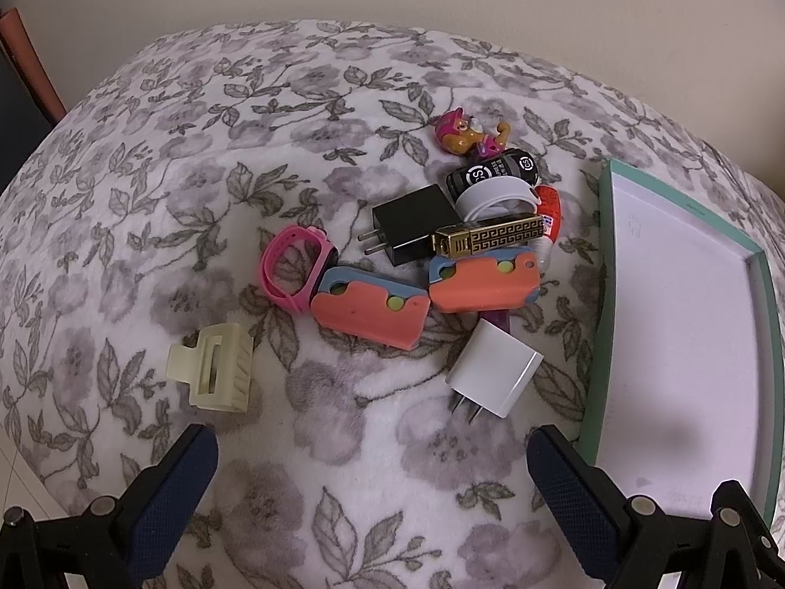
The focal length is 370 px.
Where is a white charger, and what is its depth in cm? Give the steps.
Position in the image: (495, 366)
Endpoints: (473, 402), (513, 336)
Size in pixels = sqrt((513 - 473)^2 + (402 - 336)^2) = 77 px
Actual size: about 4.2 cm
Depth = focal length * actual size / size in pixels = 370 * 4.2 / 77 = 20.2 cm
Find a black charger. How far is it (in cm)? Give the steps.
Position in the image: (406, 221)
Endpoints: (397, 198), (421, 258)
Size in pixels = sqrt((421 - 397)^2 + (258 - 198)^2) = 65 px
Actual size: about 4.5 cm
Depth = focal length * actual size / size in pixels = 370 * 4.5 / 65 = 25.6 cm
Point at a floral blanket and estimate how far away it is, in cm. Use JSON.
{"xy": [370, 539], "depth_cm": 18.7}
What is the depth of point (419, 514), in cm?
19.2
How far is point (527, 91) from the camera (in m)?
0.337
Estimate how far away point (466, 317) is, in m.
0.237
